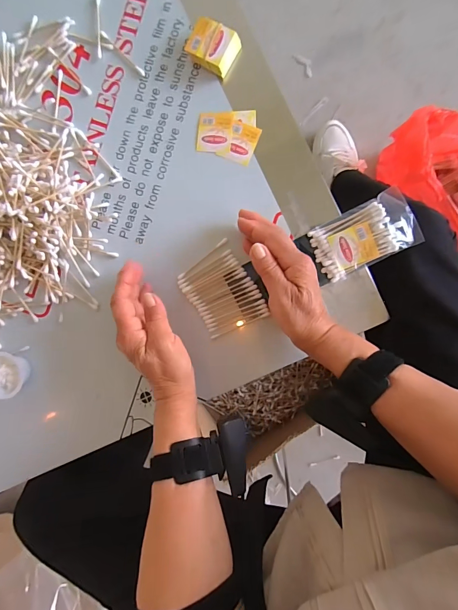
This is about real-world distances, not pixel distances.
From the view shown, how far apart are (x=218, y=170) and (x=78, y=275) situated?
0.208 meters

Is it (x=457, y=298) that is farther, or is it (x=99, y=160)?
(x=99, y=160)

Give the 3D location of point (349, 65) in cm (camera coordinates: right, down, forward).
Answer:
(27.8, -55.2, 79.5)

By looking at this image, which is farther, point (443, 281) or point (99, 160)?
point (99, 160)

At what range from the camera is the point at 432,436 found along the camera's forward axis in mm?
263

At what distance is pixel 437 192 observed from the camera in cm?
60.0

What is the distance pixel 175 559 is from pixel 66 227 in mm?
352

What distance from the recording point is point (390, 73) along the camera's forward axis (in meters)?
0.815

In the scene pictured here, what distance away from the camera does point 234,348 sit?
0.399m

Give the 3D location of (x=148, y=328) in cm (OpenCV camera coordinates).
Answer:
(-7.8, 2.3, 33.5)

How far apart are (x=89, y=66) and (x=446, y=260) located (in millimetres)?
462

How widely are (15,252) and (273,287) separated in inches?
11.90

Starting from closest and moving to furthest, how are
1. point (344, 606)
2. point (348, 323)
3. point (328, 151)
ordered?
point (344, 606) < point (348, 323) < point (328, 151)

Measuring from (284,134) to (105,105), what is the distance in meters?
0.215

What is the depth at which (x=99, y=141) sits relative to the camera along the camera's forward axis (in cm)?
41.1

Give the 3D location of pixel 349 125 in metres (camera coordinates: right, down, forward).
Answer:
(0.282, -0.420, 0.810)

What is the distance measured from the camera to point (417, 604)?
18.8 centimetres

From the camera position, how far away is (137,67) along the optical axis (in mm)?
402

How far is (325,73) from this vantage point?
2.649 ft

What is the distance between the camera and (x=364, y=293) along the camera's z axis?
382 mm

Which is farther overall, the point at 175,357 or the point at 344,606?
the point at 175,357

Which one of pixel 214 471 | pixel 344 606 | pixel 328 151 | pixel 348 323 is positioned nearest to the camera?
pixel 344 606

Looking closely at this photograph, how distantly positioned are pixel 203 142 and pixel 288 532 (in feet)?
1.365
